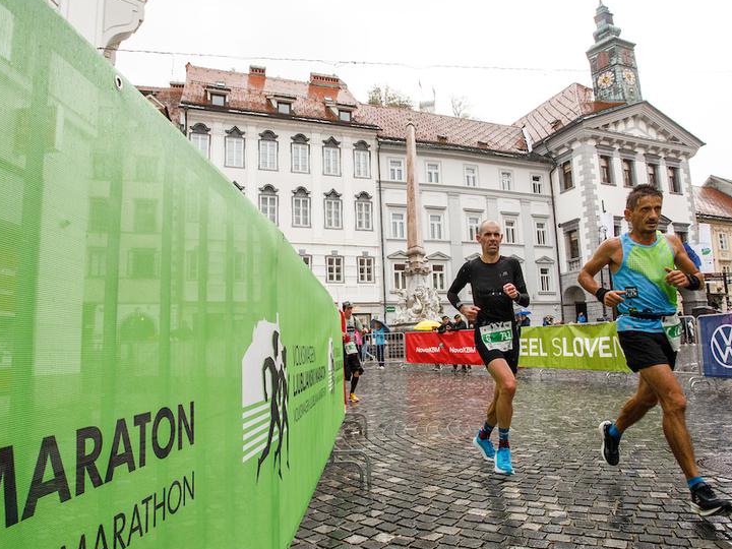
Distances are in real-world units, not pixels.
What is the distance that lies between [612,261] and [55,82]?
4.11 m

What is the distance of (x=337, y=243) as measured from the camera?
32.6m

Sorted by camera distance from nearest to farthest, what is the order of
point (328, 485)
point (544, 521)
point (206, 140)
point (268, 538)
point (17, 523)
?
point (17, 523)
point (268, 538)
point (544, 521)
point (328, 485)
point (206, 140)

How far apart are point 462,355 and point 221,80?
28585 mm

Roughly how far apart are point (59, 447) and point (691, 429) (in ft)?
22.5

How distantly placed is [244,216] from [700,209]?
5613cm

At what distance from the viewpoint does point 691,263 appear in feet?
13.7

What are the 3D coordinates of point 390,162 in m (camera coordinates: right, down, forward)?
(1.71, -7.97, 35.38)

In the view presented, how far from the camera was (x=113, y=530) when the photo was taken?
106 centimetres

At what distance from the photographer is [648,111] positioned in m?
39.4

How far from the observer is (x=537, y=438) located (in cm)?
568

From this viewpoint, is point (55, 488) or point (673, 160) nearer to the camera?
point (55, 488)

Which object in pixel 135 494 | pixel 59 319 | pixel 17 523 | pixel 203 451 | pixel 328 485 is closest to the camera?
pixel 17 523

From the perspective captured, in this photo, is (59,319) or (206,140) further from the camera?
(206,140)

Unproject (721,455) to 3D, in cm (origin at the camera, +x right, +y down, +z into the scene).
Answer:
(326, 167, 464)

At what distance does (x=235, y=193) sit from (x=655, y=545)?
2.93 metres

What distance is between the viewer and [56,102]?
0.99 metres

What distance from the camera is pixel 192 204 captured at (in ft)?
4.93

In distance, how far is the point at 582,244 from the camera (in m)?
36.5

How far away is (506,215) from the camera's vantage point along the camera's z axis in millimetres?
38139

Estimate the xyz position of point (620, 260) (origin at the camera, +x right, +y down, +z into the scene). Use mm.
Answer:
(2043, -109, 4065)

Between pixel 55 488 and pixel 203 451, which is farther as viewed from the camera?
pixel 203 451

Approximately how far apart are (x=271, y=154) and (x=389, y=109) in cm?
1287
